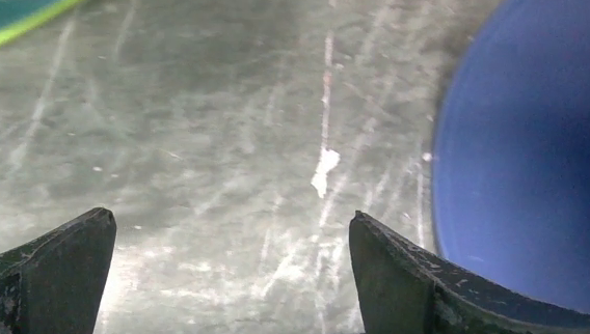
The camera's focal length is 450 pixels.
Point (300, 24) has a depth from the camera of 304 millimeters.
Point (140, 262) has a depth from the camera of 280 millimeters.
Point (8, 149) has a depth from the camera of 248 millimeters.
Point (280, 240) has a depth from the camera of 312 millimeters.
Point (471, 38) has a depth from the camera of 351 millimeters.
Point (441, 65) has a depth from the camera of 344 millimeters.
